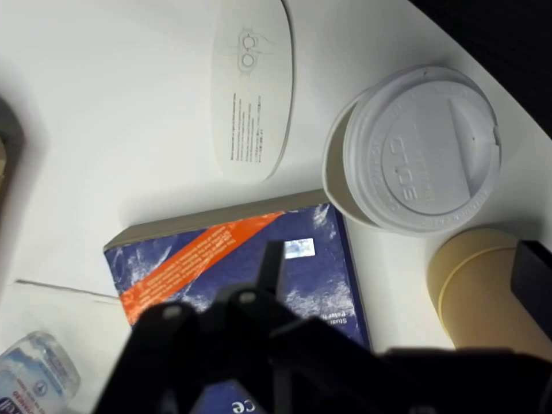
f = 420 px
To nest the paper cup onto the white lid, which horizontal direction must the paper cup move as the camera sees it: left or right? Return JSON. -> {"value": "right"}
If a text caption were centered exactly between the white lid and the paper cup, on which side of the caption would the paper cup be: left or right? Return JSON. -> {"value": "left"}
